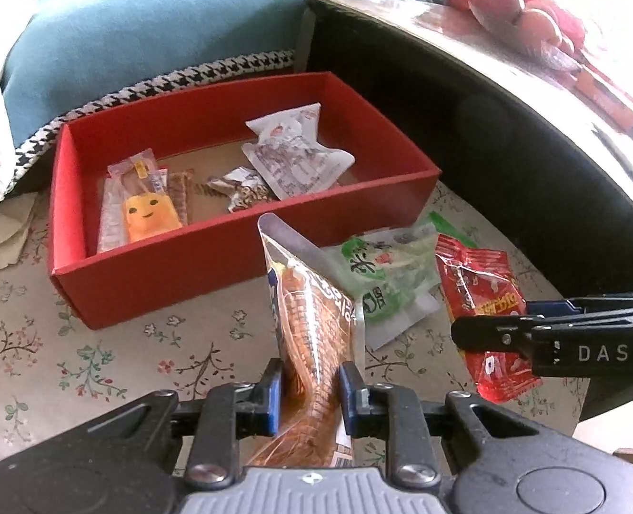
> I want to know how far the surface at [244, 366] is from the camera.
Roughly 22.3 centimetres
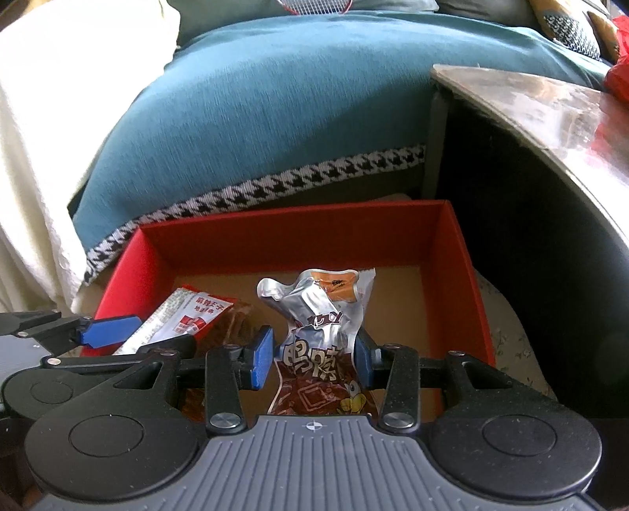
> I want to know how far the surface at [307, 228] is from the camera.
Roughly 23.6 centimetres
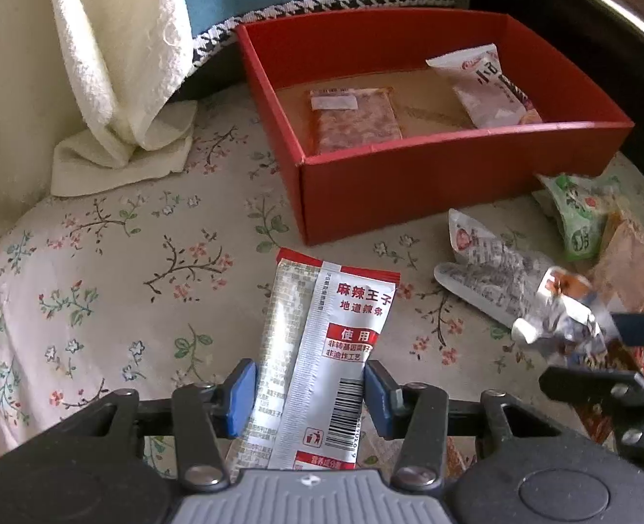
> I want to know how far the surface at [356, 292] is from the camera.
Roughly 16.3 centimetres
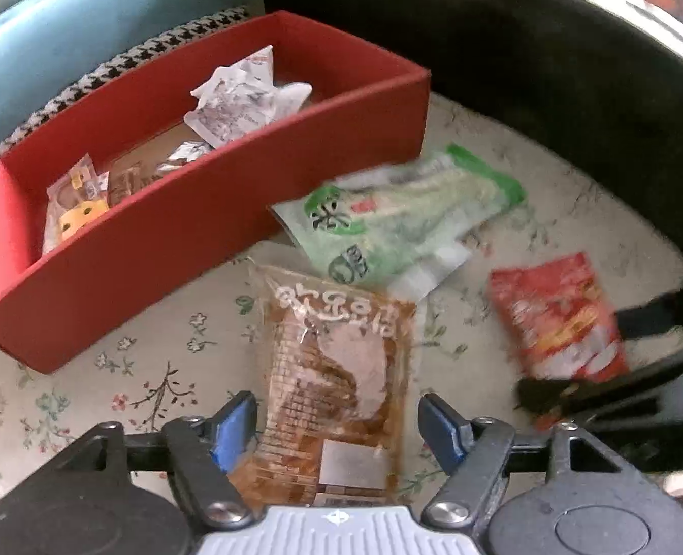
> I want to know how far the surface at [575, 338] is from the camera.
Roughly 17.1 centimetres
